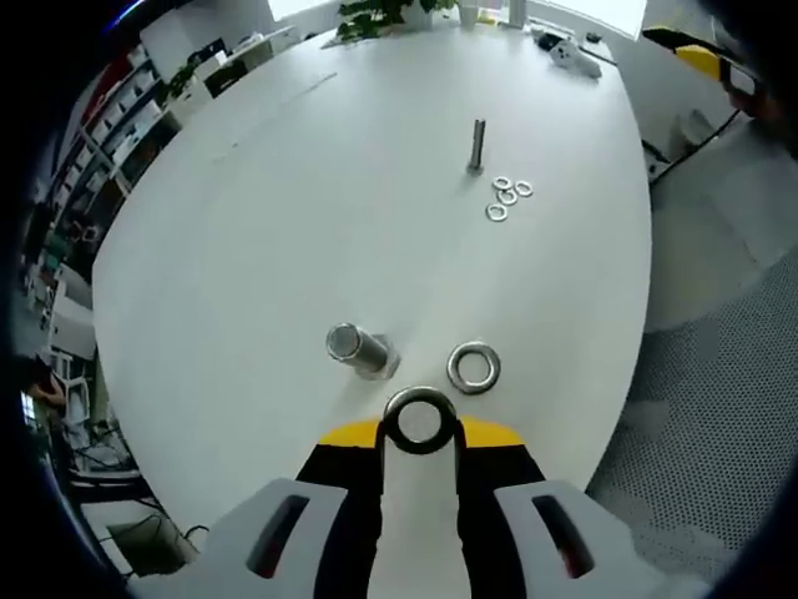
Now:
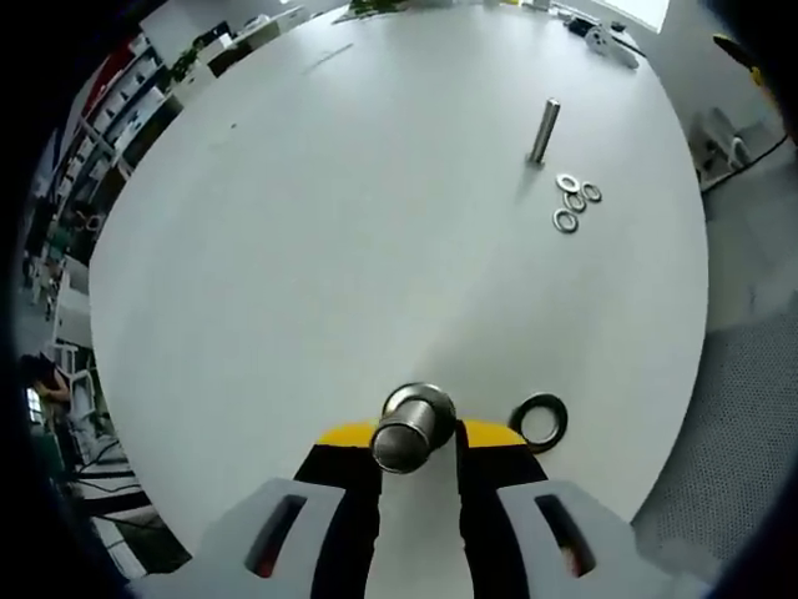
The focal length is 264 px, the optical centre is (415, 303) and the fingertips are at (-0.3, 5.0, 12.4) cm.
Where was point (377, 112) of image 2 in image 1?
[356, 134]
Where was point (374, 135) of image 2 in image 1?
[353, 153]
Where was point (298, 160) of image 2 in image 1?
[290, 174]
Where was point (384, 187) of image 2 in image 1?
[358, 196]
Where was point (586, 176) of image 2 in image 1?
[520, 177]
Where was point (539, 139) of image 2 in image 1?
[475, 149]
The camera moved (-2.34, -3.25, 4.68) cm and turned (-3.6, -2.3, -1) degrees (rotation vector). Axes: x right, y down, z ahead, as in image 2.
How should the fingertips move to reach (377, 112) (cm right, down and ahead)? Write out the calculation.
Match in image 1: (356, 134)
Lens distortion: too large to triangulate
Estimated depth ≈ 20.2 cm
Right of the camera ≈ -3.7 cm
Down from the camera ≈ -18.2 cm
Offset = (right, down, depth) − fingertips = (-3.7, -18.2, 20.2) − (-0.3, 5.0, 12.4) = (-3.4, -23.2, 7.8) cm
Between the fingers? no
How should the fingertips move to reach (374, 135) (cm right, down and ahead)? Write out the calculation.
Match in image 1: (353, 153)
Lens distortion: too large to triangulate
Estimated depth ≈ 19.2 cm
Right of the camera ≈ -3.5 cm
Down from the camera ≈ -14.5 cm
Offset = (right, down, depth) − fingertips = (-3.5, -14.5, 19.2) − (-0.3, 5.0, 12.4) = (-3.2, -19.5, 6.8) cm
Between the fingers? no
